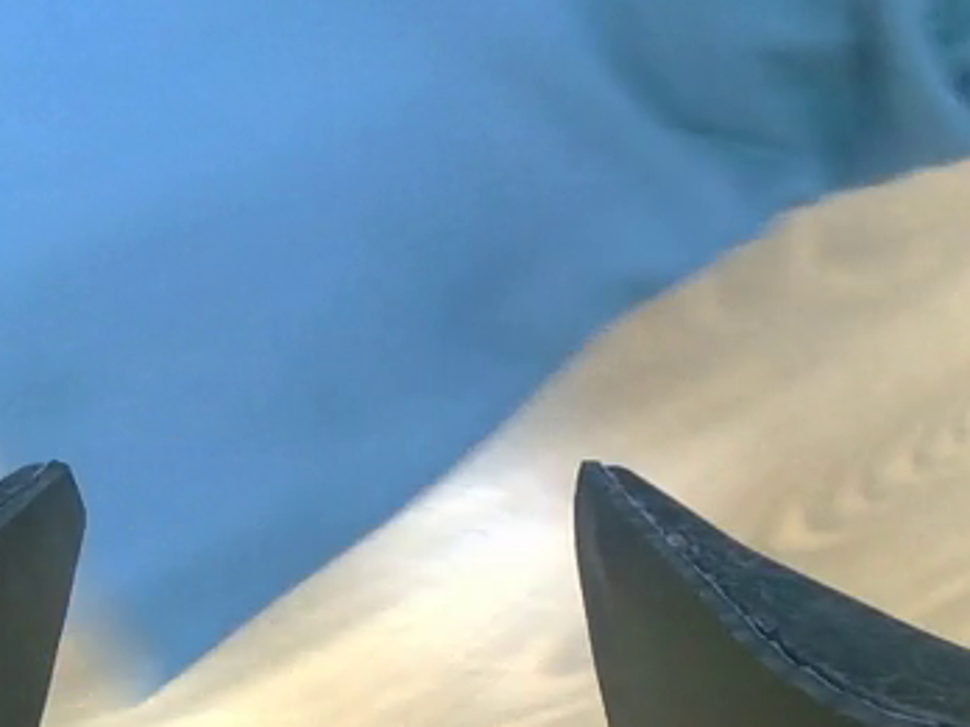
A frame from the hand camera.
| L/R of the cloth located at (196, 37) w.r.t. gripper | left |
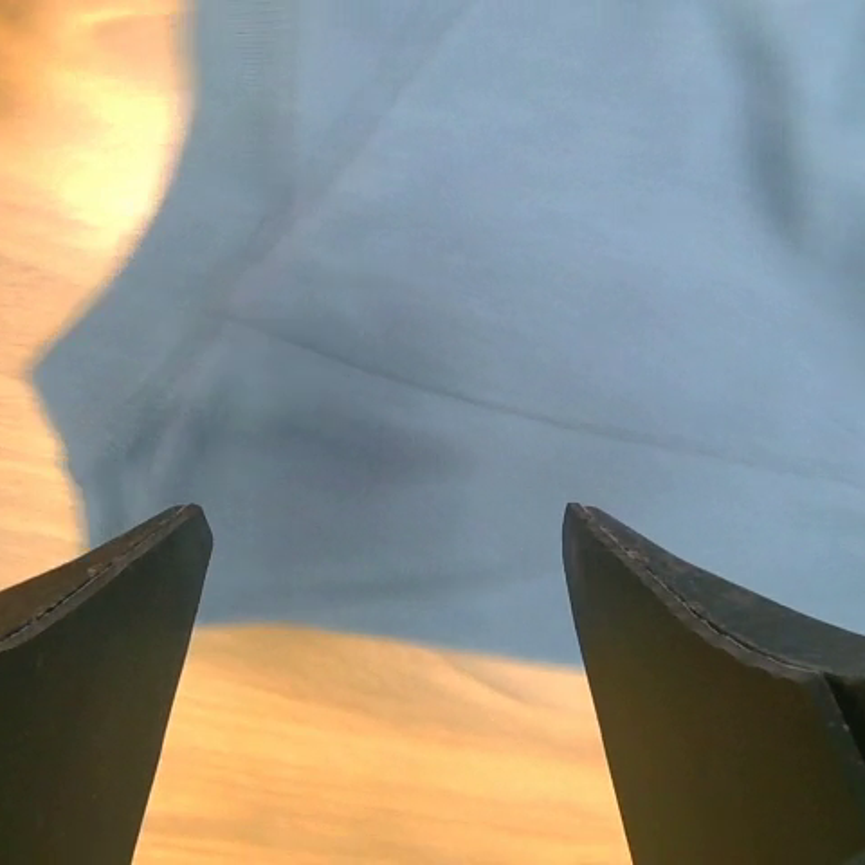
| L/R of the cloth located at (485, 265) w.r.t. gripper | right |
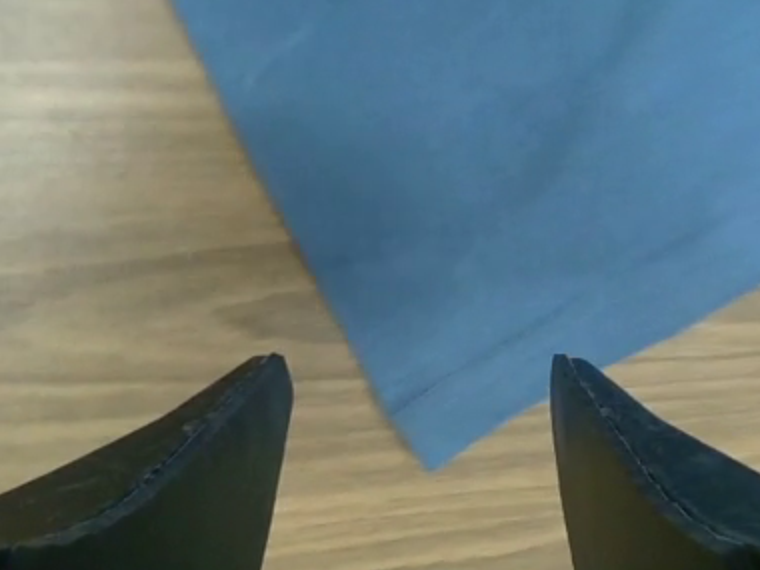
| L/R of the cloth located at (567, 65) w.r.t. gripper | right |
